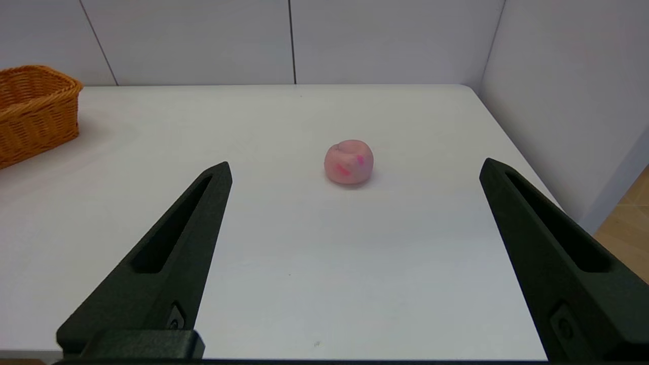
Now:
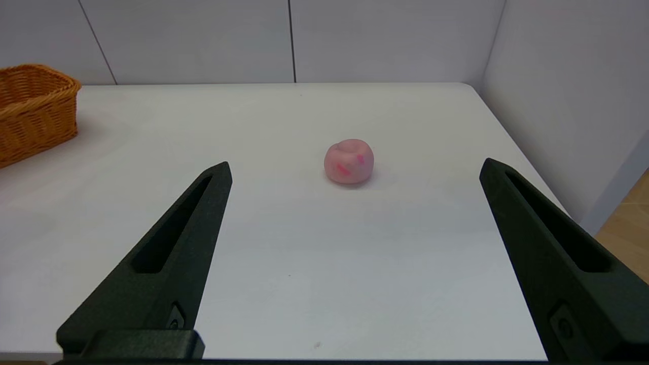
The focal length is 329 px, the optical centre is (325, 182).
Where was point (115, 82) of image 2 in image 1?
[117, 83]
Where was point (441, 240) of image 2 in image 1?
[440, 239]
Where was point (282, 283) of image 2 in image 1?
[282, 282]
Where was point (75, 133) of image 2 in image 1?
[76, 133]
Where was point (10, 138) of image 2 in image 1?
[12, 138]
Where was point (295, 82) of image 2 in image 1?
[295, 83]
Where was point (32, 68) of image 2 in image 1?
[34, 69]
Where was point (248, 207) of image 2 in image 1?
[249, 207]
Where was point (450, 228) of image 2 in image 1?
[449, 228]
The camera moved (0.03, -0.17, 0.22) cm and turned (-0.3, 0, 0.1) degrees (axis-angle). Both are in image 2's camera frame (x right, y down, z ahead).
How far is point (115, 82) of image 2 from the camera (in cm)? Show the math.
Match in image 1: (117, 83)
Lens distortion: small
Without the rotation = (117, 83) rotated by (0.3, 0, -0.1) degrees = (116, 81)
Parallax in x = 116 − 115 = 1 px, too small to triangulate
Estimated depth ≈ 69.3 cm
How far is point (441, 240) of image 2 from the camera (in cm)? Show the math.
Match in image 1: (440, 239)
Lens distortion: small
Without the rotation = (440, 239) rotated by (0.3, 0, -0.1) degrees = (440, 237)
Parallax in y = 237 − 240 = -3 px, too small to triangulate
Estimated depth ≈ 34.8 cm
